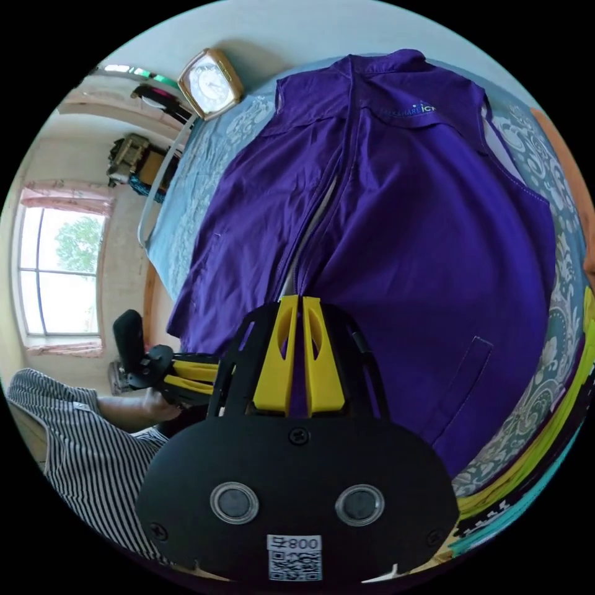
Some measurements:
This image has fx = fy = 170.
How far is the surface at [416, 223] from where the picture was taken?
0.150 m

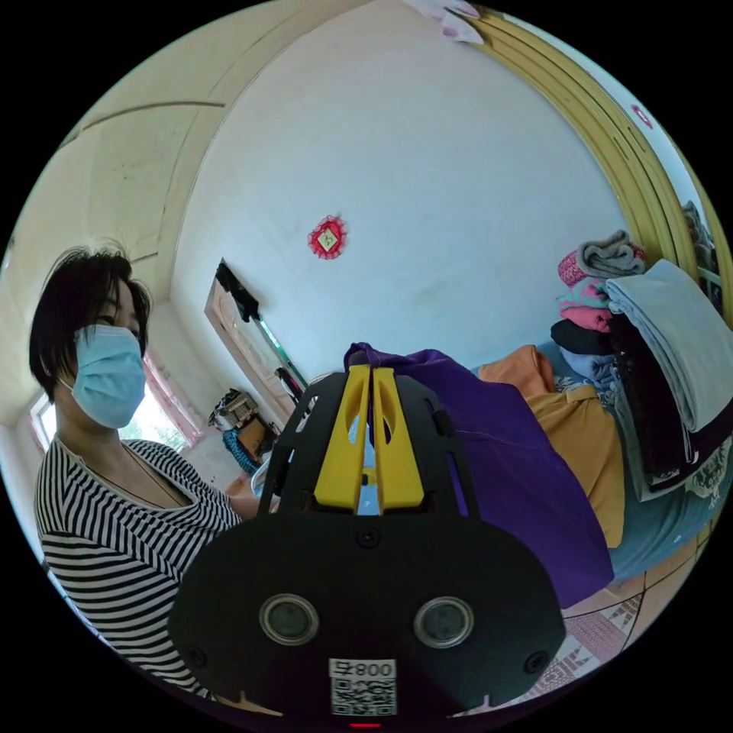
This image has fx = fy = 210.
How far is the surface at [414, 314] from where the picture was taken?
1.242 m

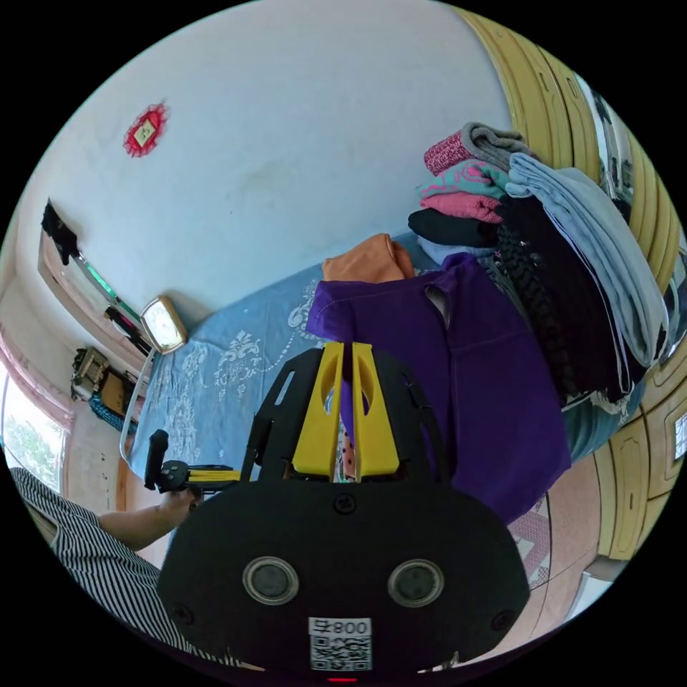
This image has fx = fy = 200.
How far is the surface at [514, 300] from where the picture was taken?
0.382 m

